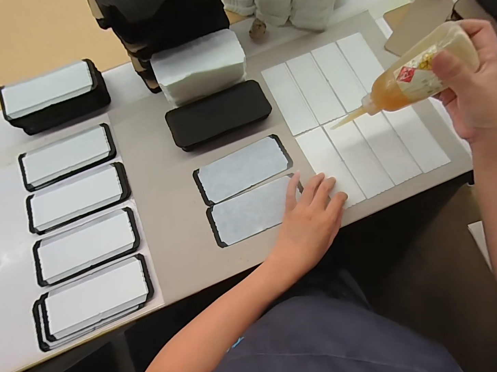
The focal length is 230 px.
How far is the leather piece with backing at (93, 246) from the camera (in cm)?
37.7
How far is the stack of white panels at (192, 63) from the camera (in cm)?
41.3
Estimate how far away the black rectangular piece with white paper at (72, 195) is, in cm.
39.8
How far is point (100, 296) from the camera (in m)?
0.348
